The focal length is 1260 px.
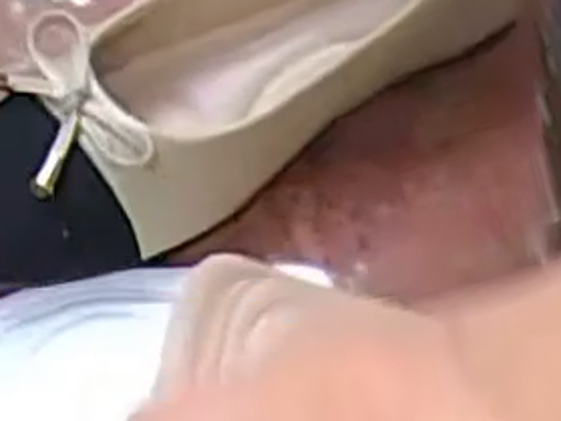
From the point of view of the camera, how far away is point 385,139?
446mm

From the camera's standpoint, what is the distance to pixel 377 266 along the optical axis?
418mm

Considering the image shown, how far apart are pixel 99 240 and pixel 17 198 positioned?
0.031 metres

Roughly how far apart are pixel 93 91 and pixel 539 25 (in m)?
0.191

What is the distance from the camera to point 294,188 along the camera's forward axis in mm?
428

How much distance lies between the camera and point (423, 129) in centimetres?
45.8

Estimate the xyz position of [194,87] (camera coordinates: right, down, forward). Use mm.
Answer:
(-31, -44, 454)

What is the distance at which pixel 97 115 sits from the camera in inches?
15.52

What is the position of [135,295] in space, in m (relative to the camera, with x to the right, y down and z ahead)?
(-0.047, 0.027, 0.404)

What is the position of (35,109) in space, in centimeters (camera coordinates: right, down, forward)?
(-8.0, -3.3, 40.8)

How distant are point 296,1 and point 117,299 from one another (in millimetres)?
138

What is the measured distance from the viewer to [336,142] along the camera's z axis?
434 millimetres

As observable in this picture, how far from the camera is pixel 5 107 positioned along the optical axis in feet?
1.354

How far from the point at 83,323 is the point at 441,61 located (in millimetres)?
161

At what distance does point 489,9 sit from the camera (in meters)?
0.458

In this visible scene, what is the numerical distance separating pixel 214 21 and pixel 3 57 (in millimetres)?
84

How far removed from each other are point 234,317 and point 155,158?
121 millimetres

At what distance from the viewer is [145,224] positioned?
40.5 cm
